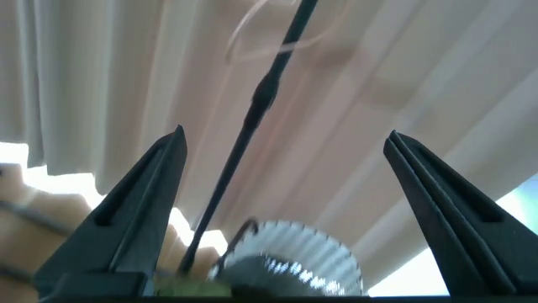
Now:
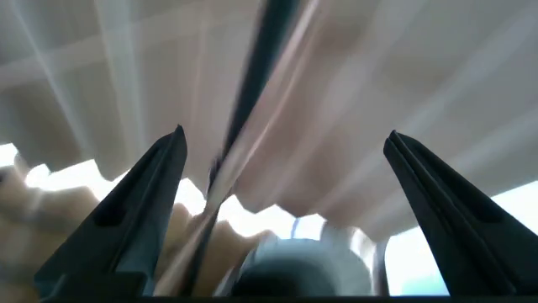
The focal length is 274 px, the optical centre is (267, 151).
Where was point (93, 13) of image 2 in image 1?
[157, 23]
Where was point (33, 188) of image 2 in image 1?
[31, 187]
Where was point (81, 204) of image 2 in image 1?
[71, 209]
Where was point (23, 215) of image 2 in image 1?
[11, 209]
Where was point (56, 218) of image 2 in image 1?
[43, 218]
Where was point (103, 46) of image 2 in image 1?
[154, 51]
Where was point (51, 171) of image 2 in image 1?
[50, 174]
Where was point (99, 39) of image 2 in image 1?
[153, 45]
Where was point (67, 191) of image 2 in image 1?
[62, 196]
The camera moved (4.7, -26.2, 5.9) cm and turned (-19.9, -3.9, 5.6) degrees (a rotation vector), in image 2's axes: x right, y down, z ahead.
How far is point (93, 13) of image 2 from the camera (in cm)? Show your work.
Same point in image 1: (157, 23)
Lens distortion: small
Without the rotation = (157, 23) rotated by (19.9, 3.9, -5.6) degrees = (133, -100)
Shift in y = -100 - 13 = -113 px
Pixels from centre = -100 - 151 = -251 px
Depth = (focal length * move down - pixels from centre * move ahead) / shift = (274 * (-26.2) - (-251) * 5.9) / (-113) = (-7178.8 - (-1480.9)) / (-113) = -5697.9 / (-113) = 50.4 cm
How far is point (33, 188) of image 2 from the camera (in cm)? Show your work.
Same point in image 1: (31, 187)
Lens distortion: small
Without the rotation = (31, 187) rotated by (19.9, 3.9, -5.6) degrees = (61, 113)
Shift in y = 113 - 188 = -75 px
Pixels from centre = 113 - 151 = -38 px
Depth = (focal length * move down - pixels from centre * move ahead) / shift = (274 * (-26.2) - (-38) * 5.9) / (-75) = (-7178.8 - (-224.2)) / (-75) = -6954.6 / (-75) = 92.7 cm
